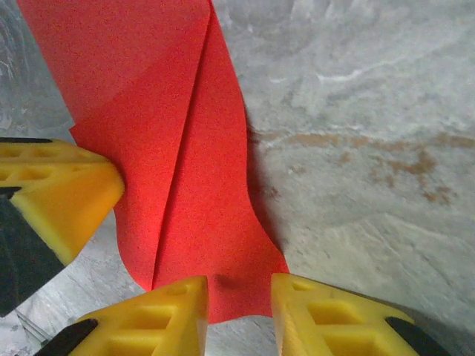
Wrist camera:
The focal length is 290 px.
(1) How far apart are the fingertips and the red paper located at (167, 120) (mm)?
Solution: 60
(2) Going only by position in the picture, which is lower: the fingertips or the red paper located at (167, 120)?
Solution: the fingertips
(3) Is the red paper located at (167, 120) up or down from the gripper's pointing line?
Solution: up
